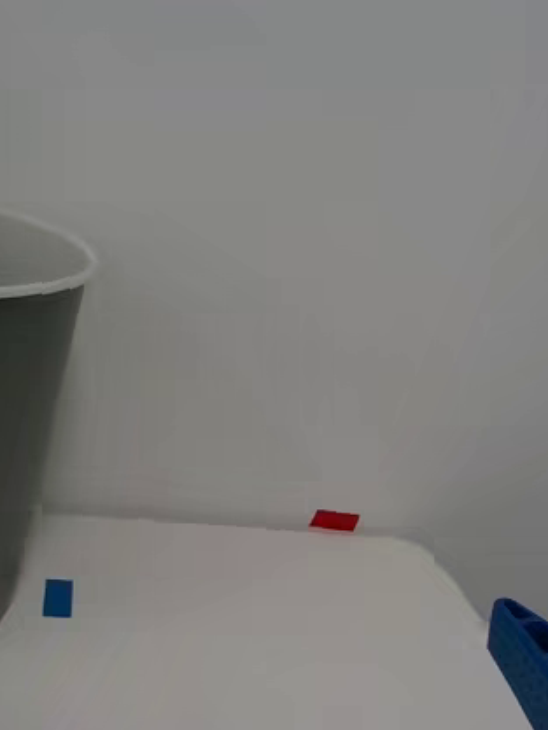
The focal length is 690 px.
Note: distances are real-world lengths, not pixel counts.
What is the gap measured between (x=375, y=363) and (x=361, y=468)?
0.337 ft

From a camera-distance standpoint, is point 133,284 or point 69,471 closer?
point 133,284

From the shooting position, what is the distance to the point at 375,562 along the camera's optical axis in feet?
1.932

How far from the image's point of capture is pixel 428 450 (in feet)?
1.989

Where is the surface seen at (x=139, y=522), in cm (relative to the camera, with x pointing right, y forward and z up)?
(-11.1, 55.2, -13.0)

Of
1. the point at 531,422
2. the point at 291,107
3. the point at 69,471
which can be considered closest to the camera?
the point at 291,107

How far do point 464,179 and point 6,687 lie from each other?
44.4 cm

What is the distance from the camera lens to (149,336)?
1.636ft

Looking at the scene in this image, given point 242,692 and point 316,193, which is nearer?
point 242,692

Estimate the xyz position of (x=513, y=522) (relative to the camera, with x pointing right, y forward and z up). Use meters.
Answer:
(0.232, 0.667, -0.154)

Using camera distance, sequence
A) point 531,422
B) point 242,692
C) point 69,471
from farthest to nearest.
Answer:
point 531,422 → point 69,471 → point 242,692

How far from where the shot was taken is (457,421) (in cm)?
59.9

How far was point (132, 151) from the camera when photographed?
44.0cm

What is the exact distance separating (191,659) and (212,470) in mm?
173

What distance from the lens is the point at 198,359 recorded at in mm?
517

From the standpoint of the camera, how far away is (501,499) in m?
0.651

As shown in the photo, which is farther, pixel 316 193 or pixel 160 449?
pixel 160 449

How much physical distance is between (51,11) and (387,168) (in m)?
0.232

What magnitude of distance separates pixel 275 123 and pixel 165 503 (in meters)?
0.307

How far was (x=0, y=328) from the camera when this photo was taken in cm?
29.5

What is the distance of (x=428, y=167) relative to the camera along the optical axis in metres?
0.492

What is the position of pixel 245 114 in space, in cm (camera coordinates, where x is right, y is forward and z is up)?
(-1.8, 44.9, 15.7)

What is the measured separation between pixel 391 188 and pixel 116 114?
0.628 ft
